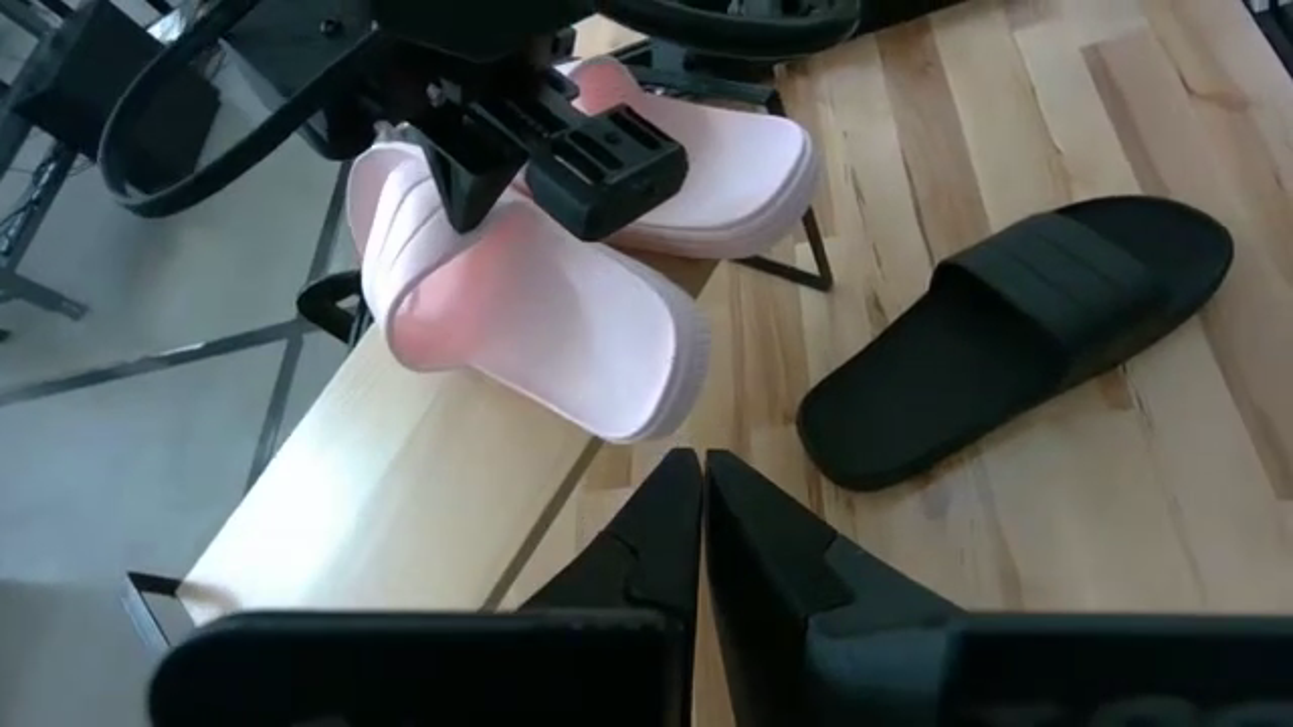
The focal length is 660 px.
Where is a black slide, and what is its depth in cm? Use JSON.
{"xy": [1061, 295], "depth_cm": 34.7}
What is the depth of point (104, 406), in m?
2.46
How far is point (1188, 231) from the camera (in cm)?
36.5
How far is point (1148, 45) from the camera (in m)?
0.46
